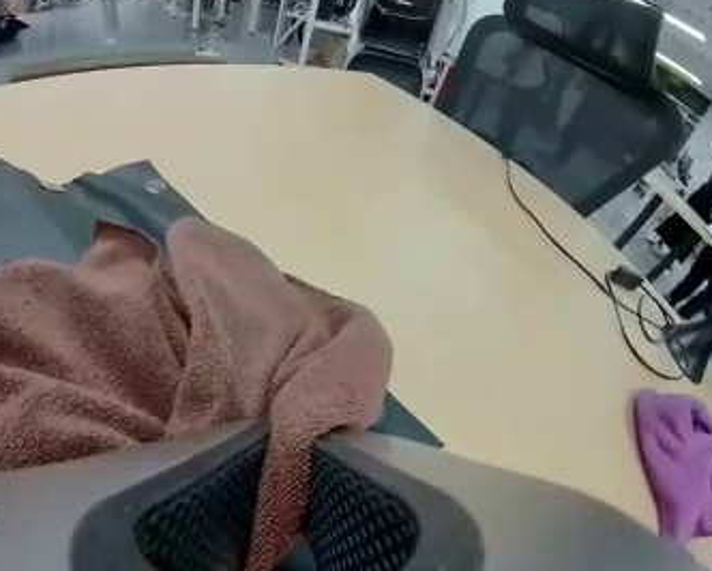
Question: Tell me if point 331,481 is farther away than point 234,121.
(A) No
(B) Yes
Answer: A

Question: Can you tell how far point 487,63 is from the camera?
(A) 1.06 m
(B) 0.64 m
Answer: B

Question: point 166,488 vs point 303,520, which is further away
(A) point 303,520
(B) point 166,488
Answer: A

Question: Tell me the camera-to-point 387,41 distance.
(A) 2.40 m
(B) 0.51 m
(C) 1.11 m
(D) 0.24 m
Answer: C

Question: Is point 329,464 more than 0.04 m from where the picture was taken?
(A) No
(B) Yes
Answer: B

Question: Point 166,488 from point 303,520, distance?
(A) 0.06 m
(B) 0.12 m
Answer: A

